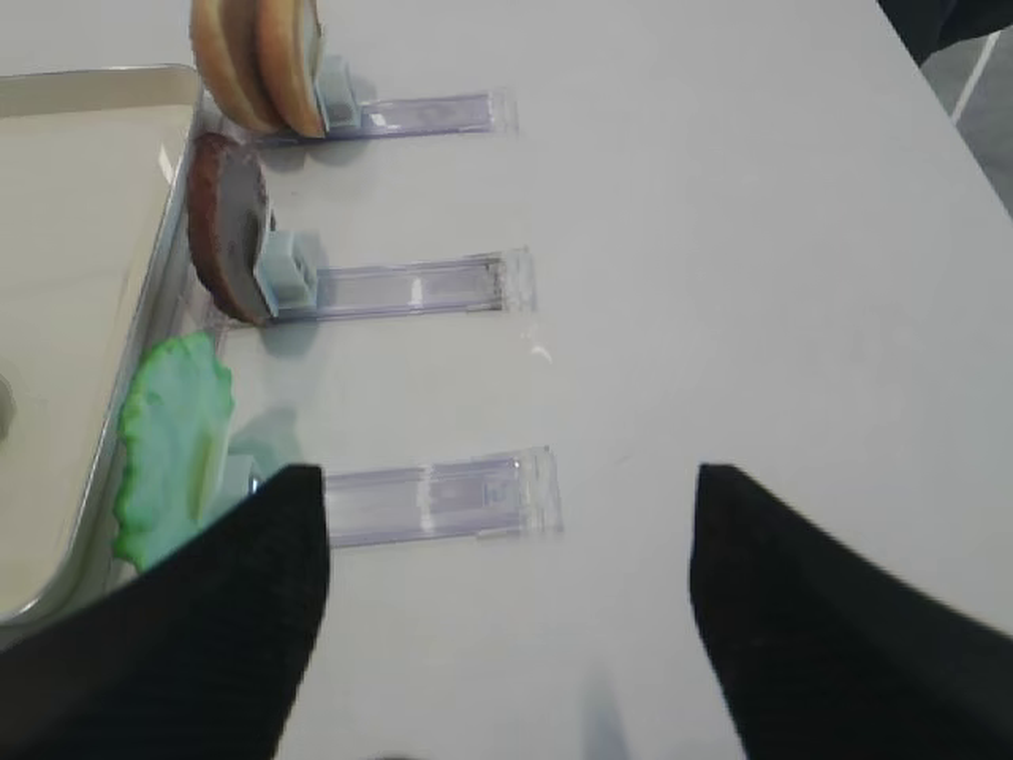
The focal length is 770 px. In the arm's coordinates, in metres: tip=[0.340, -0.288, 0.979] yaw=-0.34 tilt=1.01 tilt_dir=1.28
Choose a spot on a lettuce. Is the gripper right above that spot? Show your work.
Lettuce: at (166, 452)
Where the gripper would land: (542, 749)
Offset right in the image ≈ -0.127 m
Offset up in the image ≈ 0.081 m
Image right, in the arm's axes = (cos(yaw), sin(yaw)) = (cos(-0.34), sin(-0.34)) = (0.943, -0.333)
Image up, in the arm's axes = (-sin(yaw), cos(yaw)) = (0.333, 0.943)
Move = offset right × image right + offset up × image up = -0.127 × (0.943, -0.333) + 0.081 × (0.333, 0.943) = (-0.093, 0.119) m
Target = tip + move = (0.340, -0.288) + (-0.093, 0.119) = (0.247, -0.169) m
Length of the move = √((-0.093)² + 0.119²) = 0.151 m
Lined up (within 0.02 m)? 0.151 ≥ 0.02, so no
